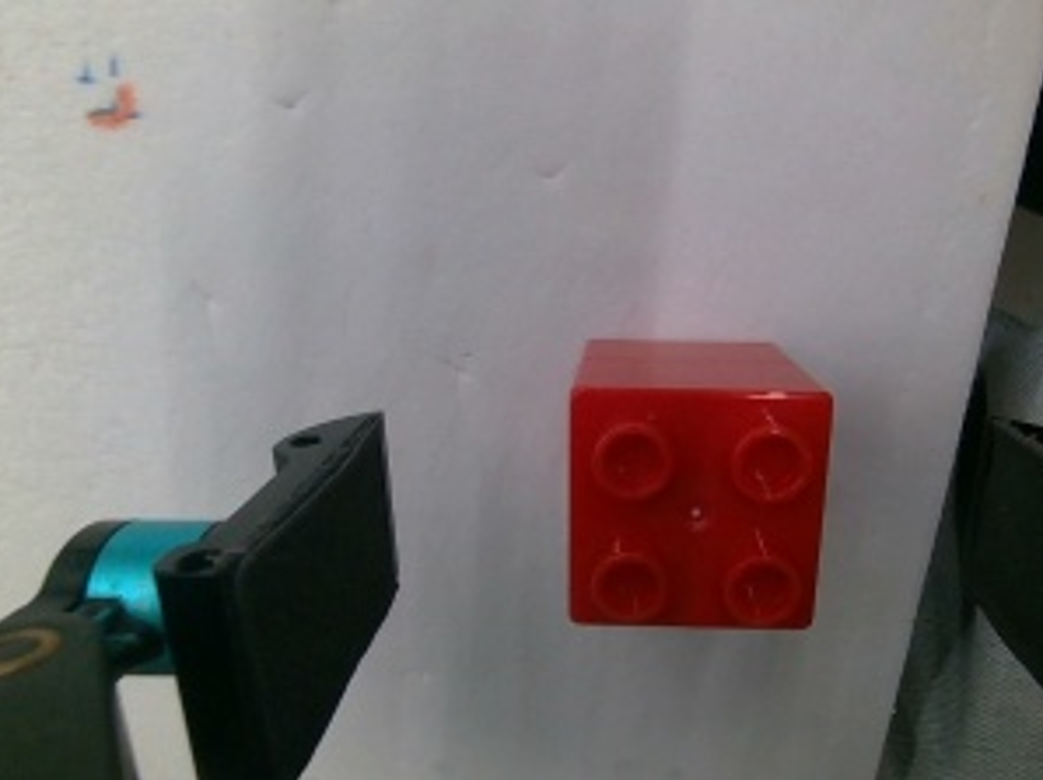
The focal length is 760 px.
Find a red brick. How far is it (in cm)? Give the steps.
Pixel: (701, 484)
Endpoints: (568, 481), (824, 488)
Span in pixels = √((824 - 568)² + (488 - 481)²) = 256 px
Real span ≈ 3.3 cm
Depth = focal length · real span / span in pixels = 760 · 3.3 / 256 = 9.8 cm
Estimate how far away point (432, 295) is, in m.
0.131
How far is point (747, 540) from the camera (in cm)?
10.0
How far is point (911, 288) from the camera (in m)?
0.128
